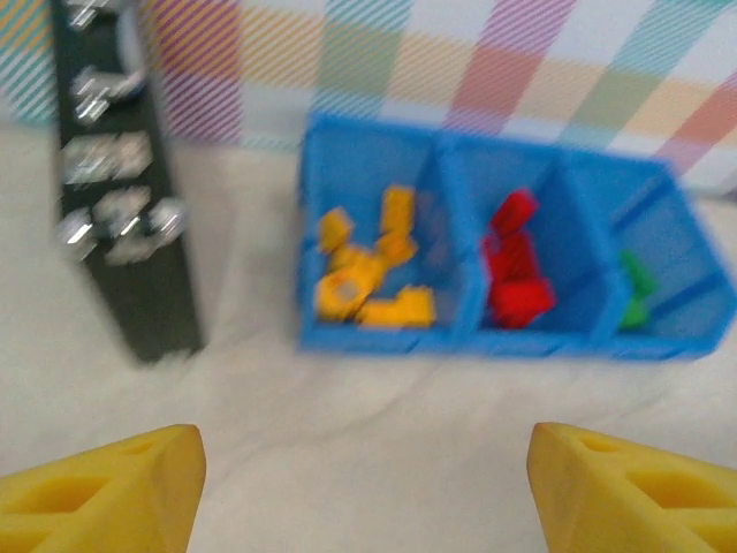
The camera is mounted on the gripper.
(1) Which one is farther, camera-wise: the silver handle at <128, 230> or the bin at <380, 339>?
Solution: the bin
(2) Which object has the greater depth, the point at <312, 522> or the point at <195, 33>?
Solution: the point at <195, 33>
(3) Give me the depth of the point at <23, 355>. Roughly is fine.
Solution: about 16 inches
